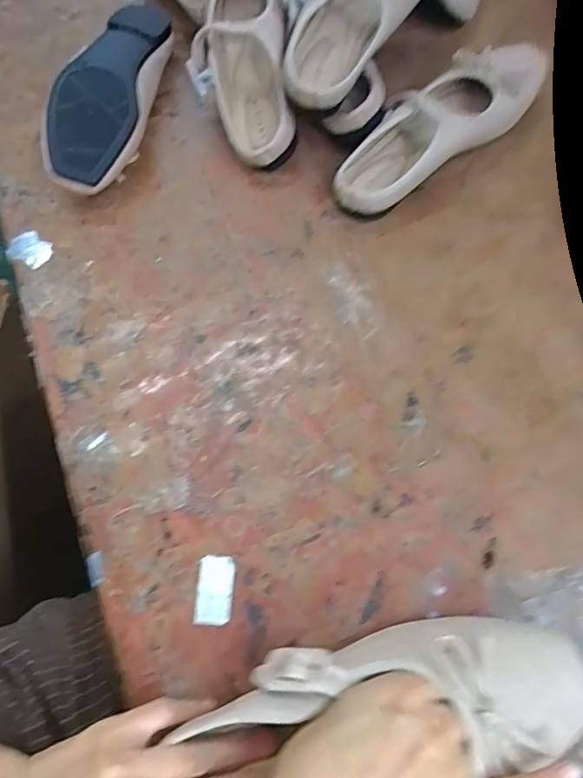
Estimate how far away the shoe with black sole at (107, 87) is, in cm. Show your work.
Edges: (134, 3), (71, 190)
Real size across the view ~ 19.1 cm
Apparent size = sqrt((134 - 71)**2 + (190 - 3)**2) = 197 px
Focal length ~ 510 px
Distance from the camera = focal length * real size / apparent size = 510 * 19.1 / 197 = 49.4 cm
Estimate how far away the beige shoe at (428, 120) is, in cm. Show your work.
Edges: (338, 203), (539, 48)
Real size across the view ~ 23.1 cm
Apparent size = sqrt((539 - 338)**2 + (203 - 48)**2) = 254 px
Distance from the camera = focal length * real size / apparent size = 510 * 23.1 / 254 = 46.4 cm
